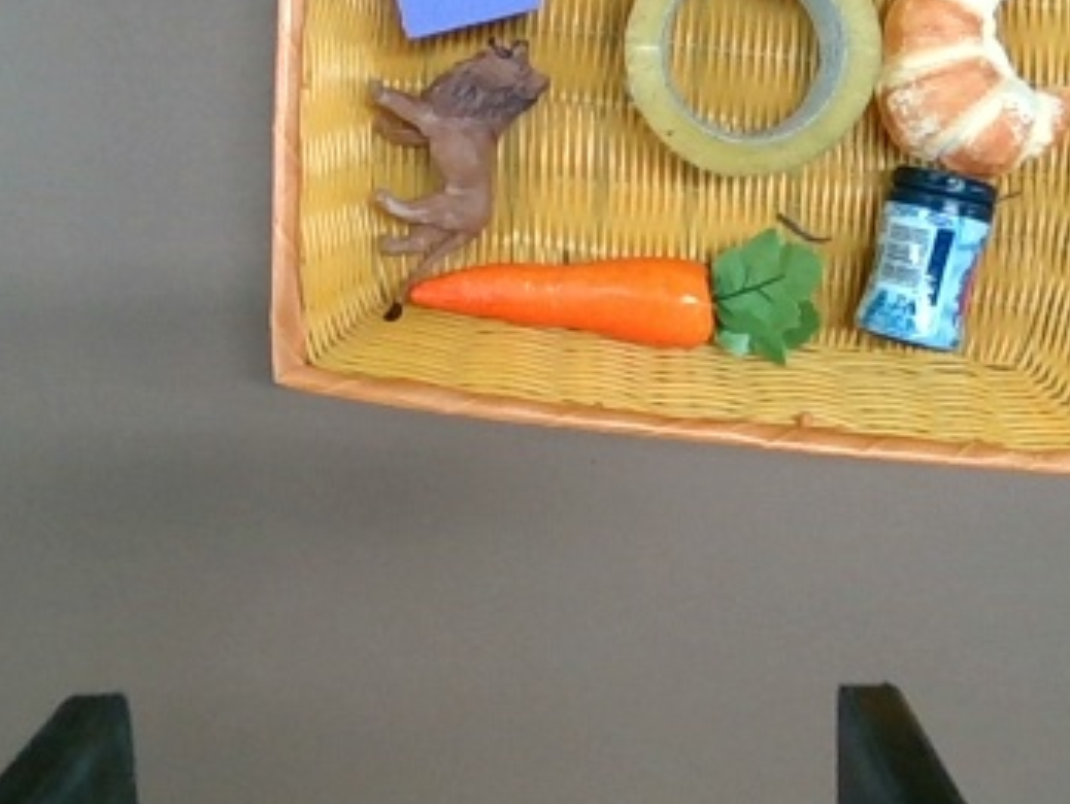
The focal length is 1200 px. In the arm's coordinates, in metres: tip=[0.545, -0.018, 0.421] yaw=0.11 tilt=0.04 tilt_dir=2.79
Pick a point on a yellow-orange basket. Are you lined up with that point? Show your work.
Yellow-orange basket: at (295, 51)
Going straight down, the gripper lands at: (569, 315)
Error right in the image ≈ -0.112 m
Error up in the image ≈ 0.120 m
Image right, in the arm's axes = (cos(yaw), sin(yaw)) = (cos(0.11), sin(0.11)) = (0.994, 0.110)
Image up, in the arm's axes = (-sin(yaw), cos(yaw)) = (-0.110, 0.994)
Move = error right × image right + error up × image up = -0.112 × (0.994, 0.110) + 0.120 × (-0.110, 0.994) = (-0.125, 0.107) m
New position = tip + move = (0.545, -0.018) + (-0.125, 0.107) = (0.420, 0.089) m
Distance to move = √((-0.125)² + 0.107²) = 0.165 m
Lined up (within 0.02 m)? 0.165 ≥ 0.02, so no
